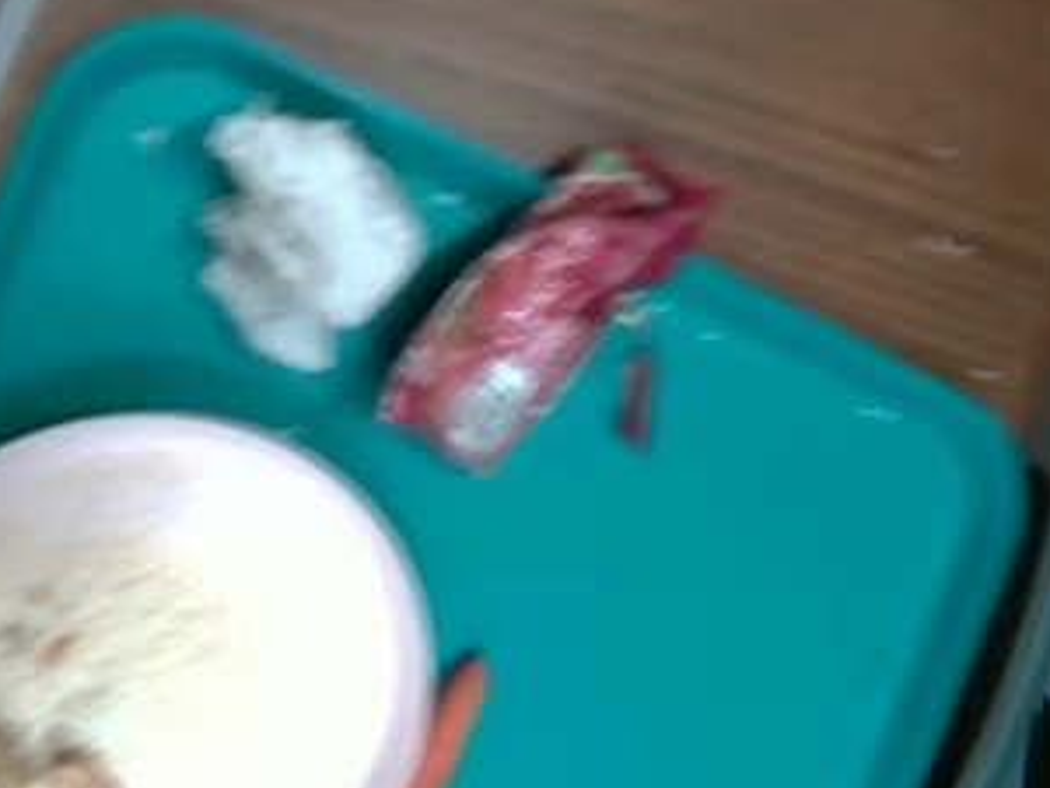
Taking its longest dimension, the red wrapper measures about 119 mm.
Seen from the camera, the teal tray lies at a depth of 443 mm.
The red wrapper sits 384 mm from the camera.
